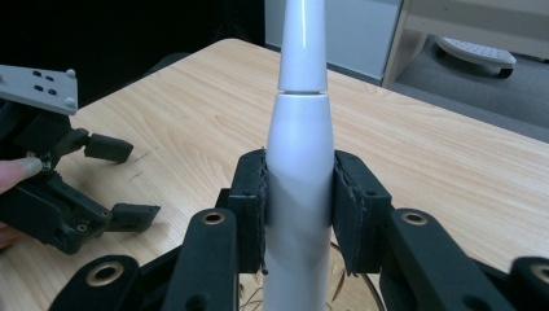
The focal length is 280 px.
Between point column 413, row 70 and point column 123, row 237, the one more in the foreground is point column 123, row 237.
In the depth comparison of point column 306, row 68 and point column 341, row 44, the closer one is point column 306, row 68.
Point column 548, row 157 appears at a camera distance of 29 cm.
